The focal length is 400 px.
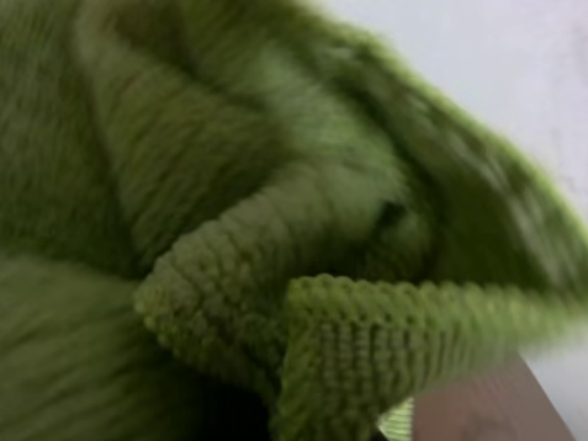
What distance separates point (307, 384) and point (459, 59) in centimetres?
16.4

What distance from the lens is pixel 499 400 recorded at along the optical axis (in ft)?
0.953

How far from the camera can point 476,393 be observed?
0.258 metres

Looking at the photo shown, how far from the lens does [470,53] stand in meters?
0.174

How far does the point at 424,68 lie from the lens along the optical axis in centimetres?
18.5

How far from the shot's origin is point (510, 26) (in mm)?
162

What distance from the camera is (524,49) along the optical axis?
16.7 centimetres

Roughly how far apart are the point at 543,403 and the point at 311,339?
425mm

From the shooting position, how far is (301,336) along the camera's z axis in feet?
0.238

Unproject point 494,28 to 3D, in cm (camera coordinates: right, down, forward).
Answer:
(8.3, -7.9, 16.4)

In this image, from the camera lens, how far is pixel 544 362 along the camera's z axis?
370 mm

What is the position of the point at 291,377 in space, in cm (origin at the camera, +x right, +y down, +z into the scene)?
(0.0, 2.8, 7.0)

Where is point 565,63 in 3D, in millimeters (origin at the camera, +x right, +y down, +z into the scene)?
(114, -66, 168)

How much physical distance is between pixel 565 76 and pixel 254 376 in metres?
0.181

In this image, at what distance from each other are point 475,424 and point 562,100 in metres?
0.195

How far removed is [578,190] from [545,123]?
51 mm

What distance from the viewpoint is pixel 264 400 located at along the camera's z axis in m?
0.069
